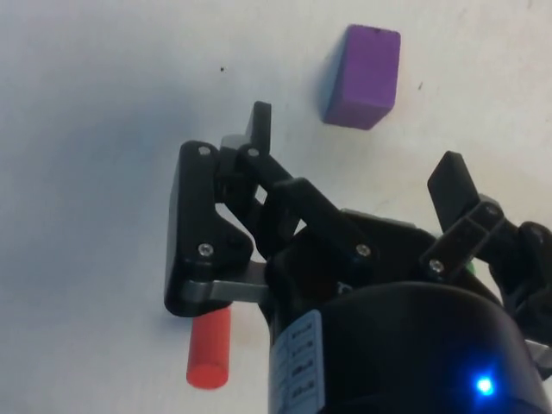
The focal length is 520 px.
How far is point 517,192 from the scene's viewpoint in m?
0.354

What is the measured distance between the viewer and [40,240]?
365 millimetres

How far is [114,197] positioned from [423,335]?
0.909ft

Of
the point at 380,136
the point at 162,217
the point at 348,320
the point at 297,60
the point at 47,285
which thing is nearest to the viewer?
the point at 348,320

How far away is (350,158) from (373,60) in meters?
0.071

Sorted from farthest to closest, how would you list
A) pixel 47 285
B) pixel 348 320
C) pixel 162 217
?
pixel 47 285, pixel 162 217, pixel 348 320

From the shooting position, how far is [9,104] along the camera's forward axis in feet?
1.002

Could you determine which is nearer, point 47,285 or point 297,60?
point 297,60

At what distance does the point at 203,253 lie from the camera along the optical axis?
146 millimetres

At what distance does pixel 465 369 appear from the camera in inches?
4.05

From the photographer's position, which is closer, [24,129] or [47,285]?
[24,129]

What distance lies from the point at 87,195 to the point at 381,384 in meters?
0.286

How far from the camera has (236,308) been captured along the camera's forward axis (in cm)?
41.1

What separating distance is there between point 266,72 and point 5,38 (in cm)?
14.1

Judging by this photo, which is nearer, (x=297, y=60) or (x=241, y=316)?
(x=297, y=60)

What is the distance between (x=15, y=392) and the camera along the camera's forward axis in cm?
46.4

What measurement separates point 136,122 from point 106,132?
2.0 centimetres

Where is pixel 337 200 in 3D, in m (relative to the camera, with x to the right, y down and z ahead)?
(0.040, -0.011, 0.352)

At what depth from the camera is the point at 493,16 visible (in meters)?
0.285

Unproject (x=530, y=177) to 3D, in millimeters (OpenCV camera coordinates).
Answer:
(165, -26, 347)

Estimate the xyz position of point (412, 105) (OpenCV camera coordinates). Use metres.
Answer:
(0.080, -0.066, 0.314)

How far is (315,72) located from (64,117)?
0.149 meters

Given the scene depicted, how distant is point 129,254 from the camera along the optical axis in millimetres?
375
